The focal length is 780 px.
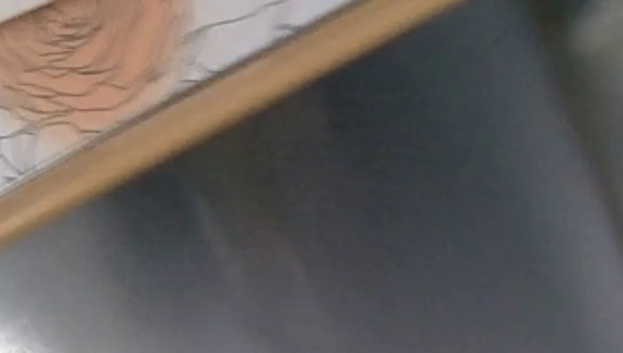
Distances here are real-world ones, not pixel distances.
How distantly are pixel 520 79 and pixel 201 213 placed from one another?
0.060 meters

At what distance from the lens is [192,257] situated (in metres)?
0.139

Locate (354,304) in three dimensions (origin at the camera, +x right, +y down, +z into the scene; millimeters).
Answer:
(8, 24, 143)

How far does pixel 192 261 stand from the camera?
139 mm

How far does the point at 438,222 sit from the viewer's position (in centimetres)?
14.2

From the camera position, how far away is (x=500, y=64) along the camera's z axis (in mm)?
137

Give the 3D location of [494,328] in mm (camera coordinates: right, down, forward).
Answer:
(35, 29, 146)

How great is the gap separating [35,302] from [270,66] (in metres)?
0.060

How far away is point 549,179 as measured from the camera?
14.2cm

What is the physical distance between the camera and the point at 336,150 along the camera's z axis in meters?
0.137

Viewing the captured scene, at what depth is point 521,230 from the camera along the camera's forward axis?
14.3 centimetres

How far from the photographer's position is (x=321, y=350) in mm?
144

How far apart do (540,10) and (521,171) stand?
28mm

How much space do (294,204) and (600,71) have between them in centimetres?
5.8

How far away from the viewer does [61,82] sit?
13.3cm

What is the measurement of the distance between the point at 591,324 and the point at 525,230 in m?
0.024

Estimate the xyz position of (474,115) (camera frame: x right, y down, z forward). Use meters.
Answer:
(0.028, -0.010, 0.139)

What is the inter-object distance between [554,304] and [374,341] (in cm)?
3.5
